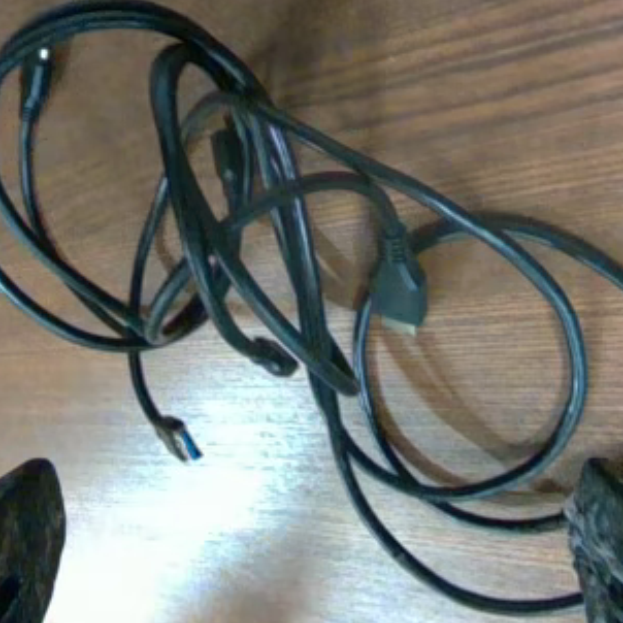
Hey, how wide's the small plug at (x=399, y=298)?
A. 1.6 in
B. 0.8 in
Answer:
B.
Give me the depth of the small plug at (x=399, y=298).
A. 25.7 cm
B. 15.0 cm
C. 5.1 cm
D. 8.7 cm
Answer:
A.
